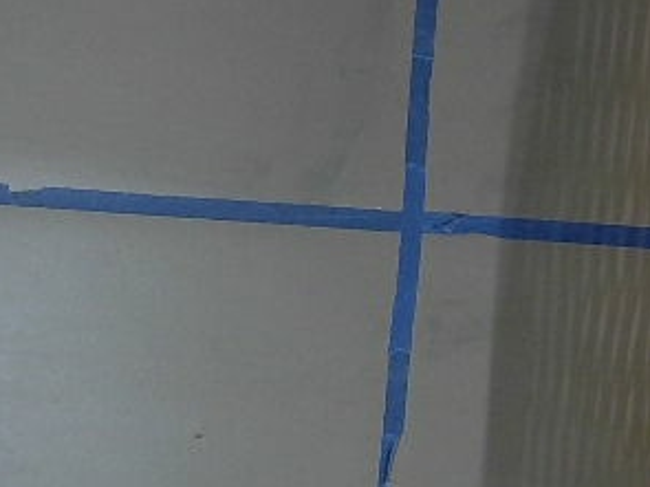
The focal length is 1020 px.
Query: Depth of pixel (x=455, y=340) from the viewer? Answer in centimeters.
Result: 48.1 cm
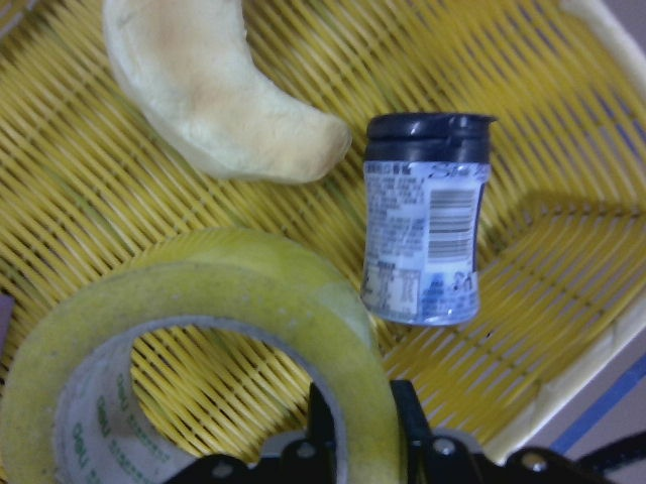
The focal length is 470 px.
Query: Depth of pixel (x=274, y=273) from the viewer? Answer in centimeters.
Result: 12.2 cm
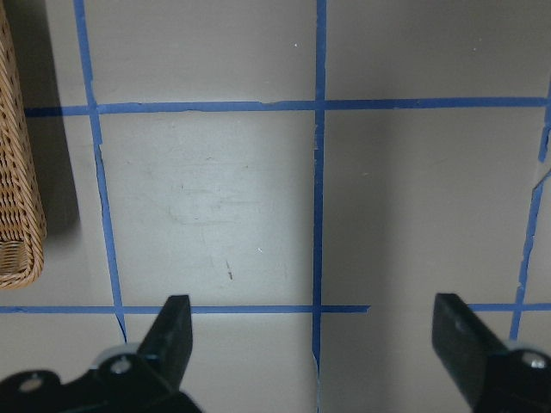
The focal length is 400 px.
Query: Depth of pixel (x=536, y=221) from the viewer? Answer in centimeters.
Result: 44.9 cm
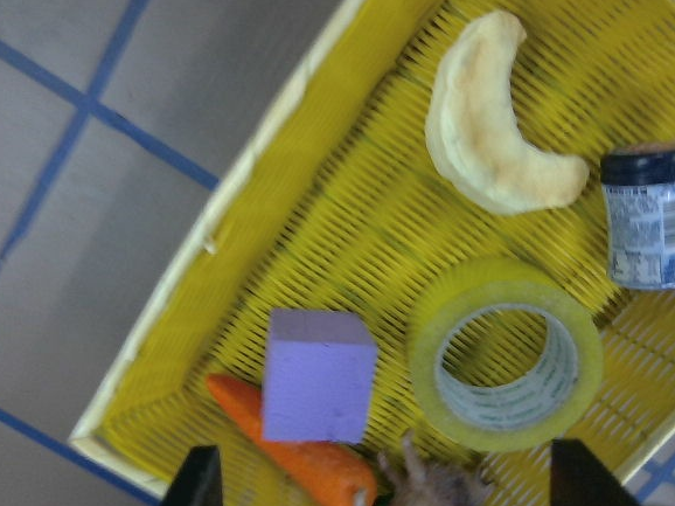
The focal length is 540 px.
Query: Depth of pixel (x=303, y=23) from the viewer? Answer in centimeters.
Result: 32.4 cm
